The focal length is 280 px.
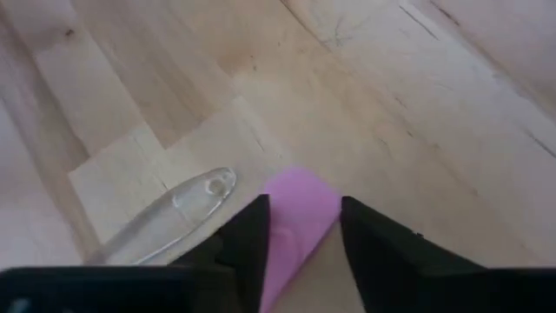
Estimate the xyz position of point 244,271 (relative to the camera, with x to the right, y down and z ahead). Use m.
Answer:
(-0.008, 0.026, 0.066)

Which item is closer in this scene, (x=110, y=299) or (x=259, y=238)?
(x=110, y=299)

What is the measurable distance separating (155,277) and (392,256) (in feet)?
0.177

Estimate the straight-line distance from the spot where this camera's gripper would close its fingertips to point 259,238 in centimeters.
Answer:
3.2

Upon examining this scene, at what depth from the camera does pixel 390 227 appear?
0.259ft

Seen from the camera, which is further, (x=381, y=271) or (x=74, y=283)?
(x=381, y=271)

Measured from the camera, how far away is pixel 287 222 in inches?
4.26

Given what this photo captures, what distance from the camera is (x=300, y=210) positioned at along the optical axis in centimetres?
11.0

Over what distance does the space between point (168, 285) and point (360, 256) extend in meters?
0.064

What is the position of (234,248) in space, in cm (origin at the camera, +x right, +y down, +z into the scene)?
(-1.1, 2.1, 6.7)

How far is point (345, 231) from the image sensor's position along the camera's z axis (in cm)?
9.9

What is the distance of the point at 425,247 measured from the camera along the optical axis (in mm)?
67

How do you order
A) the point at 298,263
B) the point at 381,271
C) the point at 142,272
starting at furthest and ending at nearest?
the point at 298,263 → the point at 381,271 → the point at 142,272

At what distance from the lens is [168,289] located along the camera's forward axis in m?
0.036

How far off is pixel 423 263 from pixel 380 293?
0.065 feet

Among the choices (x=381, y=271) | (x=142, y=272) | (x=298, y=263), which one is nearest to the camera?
(x=142, y=272)

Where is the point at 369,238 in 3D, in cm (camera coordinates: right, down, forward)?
(2.5, 2.2, 8.0)

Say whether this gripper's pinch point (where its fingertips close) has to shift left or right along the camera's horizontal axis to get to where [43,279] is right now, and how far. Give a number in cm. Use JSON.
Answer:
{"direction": "left", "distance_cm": 4.1}

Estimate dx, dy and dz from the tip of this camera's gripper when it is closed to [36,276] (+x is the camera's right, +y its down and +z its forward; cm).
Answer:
(-4.2, -0.4, -7.4)

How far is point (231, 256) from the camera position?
0.208ft

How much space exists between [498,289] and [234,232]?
0.056 m

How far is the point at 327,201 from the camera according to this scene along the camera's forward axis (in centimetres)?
11.0

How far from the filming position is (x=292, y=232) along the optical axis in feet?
0.352

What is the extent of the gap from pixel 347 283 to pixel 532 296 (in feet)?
0.257
